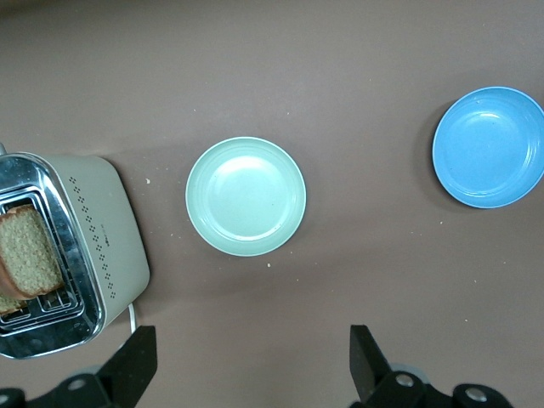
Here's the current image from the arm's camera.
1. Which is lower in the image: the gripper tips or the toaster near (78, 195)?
the gripper tips
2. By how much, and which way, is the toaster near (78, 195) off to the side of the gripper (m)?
0.242 metres to the left
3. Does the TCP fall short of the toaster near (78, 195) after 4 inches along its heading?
yes
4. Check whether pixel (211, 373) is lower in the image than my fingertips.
yes
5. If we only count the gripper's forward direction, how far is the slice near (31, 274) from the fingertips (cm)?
roughly 21.1 centimetres
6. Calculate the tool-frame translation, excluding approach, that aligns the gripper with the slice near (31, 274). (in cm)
27.2 centimetres to the left, 3.4 centimetres down
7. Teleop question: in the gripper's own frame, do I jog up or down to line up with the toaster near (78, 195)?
up
